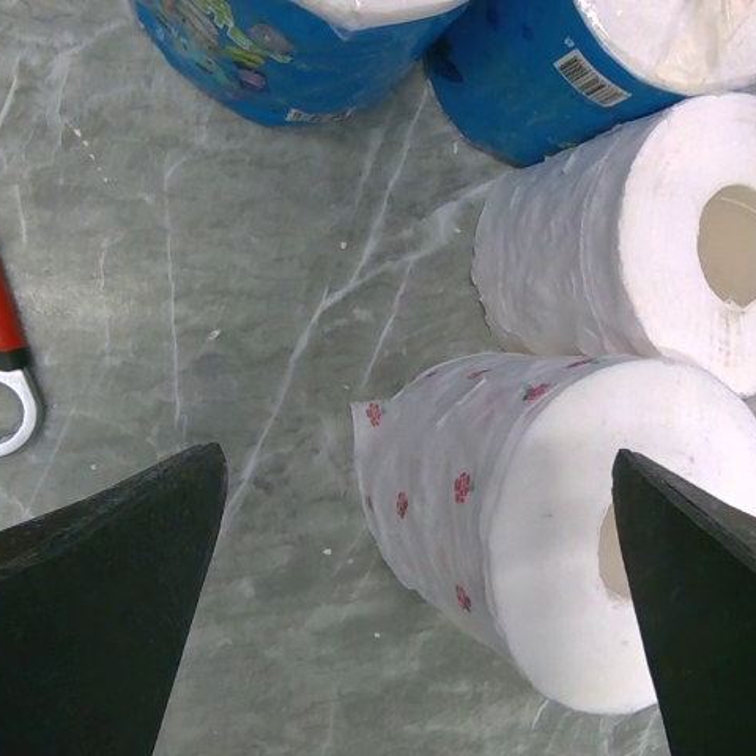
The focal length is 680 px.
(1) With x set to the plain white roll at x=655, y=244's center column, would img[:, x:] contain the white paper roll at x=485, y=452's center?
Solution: no
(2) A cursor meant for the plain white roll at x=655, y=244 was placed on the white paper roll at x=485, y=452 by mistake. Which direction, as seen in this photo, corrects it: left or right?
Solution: right
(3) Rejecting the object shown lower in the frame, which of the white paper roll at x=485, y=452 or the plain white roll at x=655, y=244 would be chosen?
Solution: the plain white roll
